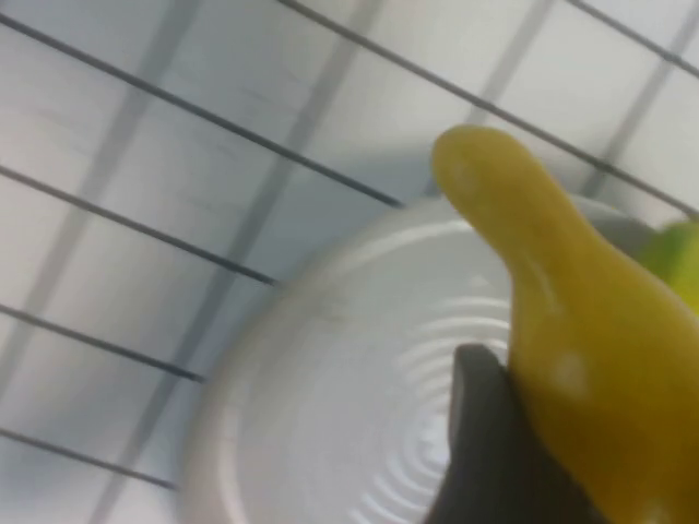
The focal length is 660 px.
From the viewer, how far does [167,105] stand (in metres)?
0.207

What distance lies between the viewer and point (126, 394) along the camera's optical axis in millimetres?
224

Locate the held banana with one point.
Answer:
[579,329]

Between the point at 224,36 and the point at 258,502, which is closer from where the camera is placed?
the point at 224,36

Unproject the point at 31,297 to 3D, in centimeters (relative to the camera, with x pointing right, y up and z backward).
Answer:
(-10.1, -0.7, -21.3)

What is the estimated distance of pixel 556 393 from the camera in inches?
3.42

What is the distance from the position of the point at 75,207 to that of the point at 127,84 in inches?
1.64

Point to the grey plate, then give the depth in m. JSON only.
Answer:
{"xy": [360, 382], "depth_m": 0.231}

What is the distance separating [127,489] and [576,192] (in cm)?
18.4

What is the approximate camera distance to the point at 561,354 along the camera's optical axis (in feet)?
0.296

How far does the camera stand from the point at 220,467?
9.03 inches

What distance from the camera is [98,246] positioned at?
0.699ft

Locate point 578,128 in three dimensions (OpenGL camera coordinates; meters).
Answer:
(0.076, 0.049, -0.221)

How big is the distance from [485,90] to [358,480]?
0.143m

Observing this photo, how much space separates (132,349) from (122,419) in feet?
0.082

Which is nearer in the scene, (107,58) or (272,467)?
(107,58)

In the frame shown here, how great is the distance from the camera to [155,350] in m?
0.222

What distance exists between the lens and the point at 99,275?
0.215m
